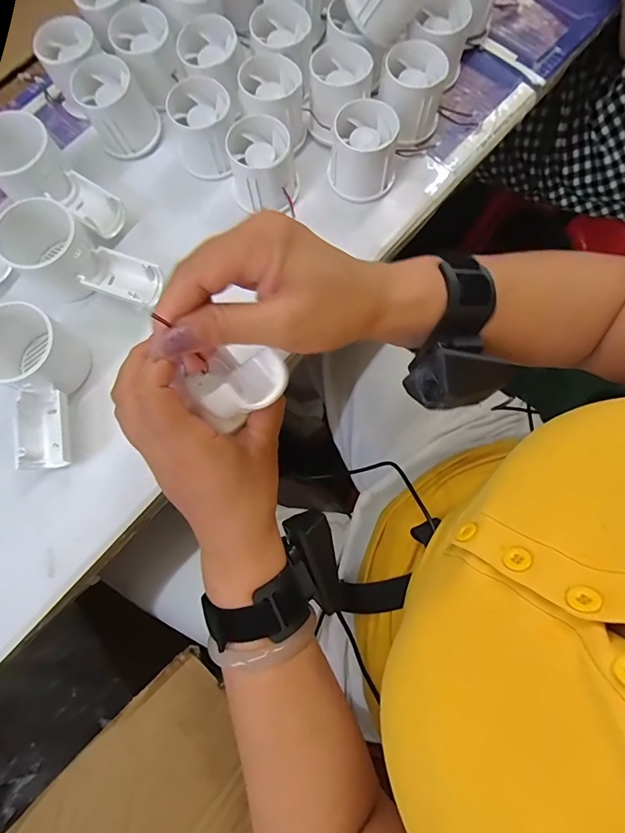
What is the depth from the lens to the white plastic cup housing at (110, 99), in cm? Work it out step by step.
Edge pixels: (88, 57), (146, 155)
Real size across the line of sight ≈ 10.1 cm
Apparent size = √((146 - 88)² + (155 - 57)²) = 114 px
Focal length ≈ 420 px
Distance from the camera = focal length · real size / apparent size = 420 · 10.1 / 114 = 37.2 cm
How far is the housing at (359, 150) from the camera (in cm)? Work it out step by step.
Edge pixels: (369, 98), (359, 203)
Real size across the line of sight ≈ 8.8 cm
Apparent size = √((369 - 359)² + (203 - 98)²) = 105 px
Distance from the camera = focal length · real size / apparent size = 420 · 8.8 / 105 = 35.2 cm
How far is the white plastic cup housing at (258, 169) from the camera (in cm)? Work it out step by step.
Edge pixels: (252, 115), (271, 209)
Real size across the line of sight ≈ 8.0 cm
Apparent size = √((271 - 252)² + (209 - 115)²) = 96 px
Distance from the camera = focal length · real size / apparent size = 420 · 8.0 / 96 = 35.0 cm
